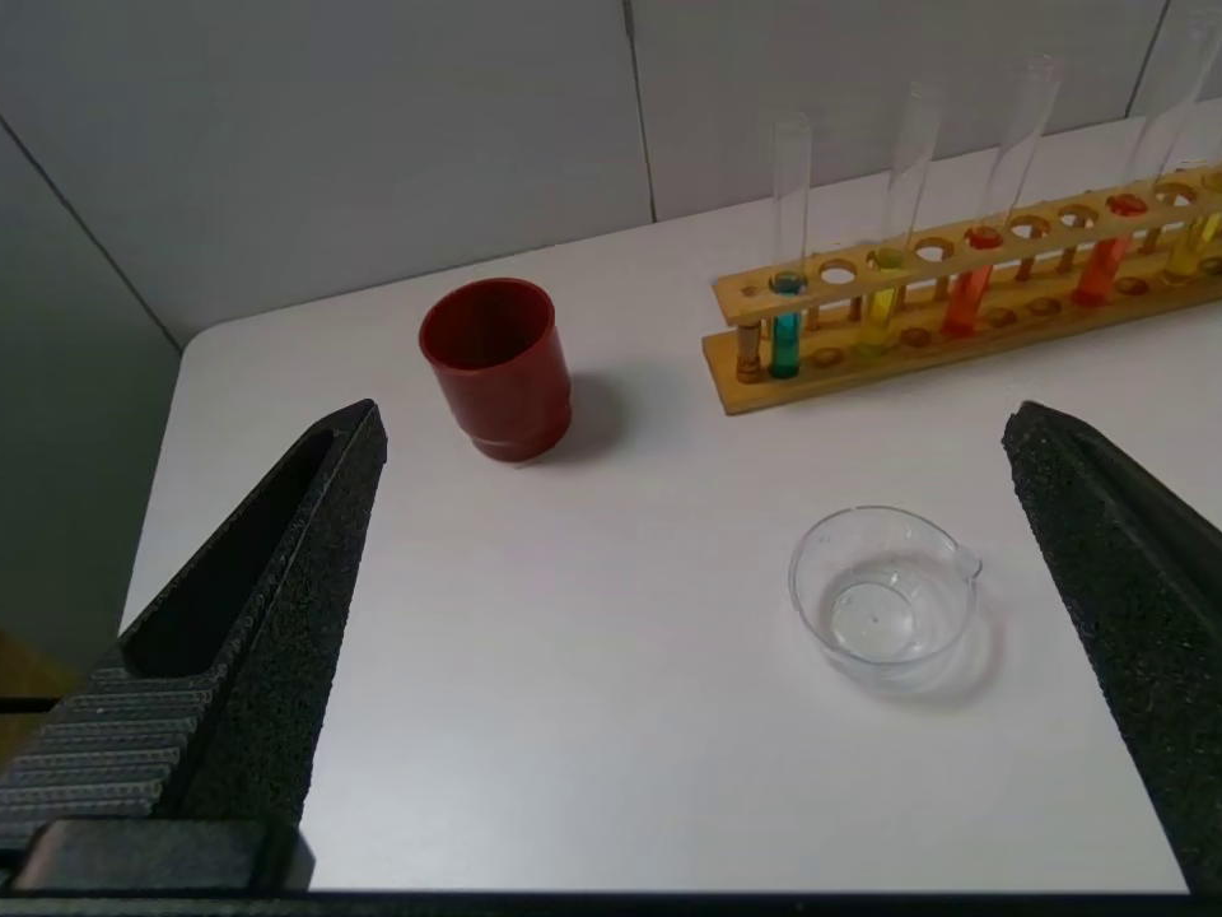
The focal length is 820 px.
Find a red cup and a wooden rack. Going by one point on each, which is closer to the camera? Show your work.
Red cup: pixel (503, 403), depth ≈ 47.7 cm
Wooden rack: pixel (1029, 310), depth ≈ 53.1 cm
Depths: 47.7 < 53.1
Closer: red cup
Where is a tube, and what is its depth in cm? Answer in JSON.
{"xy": [1040, 71], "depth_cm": 62.6}
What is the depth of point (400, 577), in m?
0.482
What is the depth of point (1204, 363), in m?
0.501
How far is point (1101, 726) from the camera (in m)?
0.382
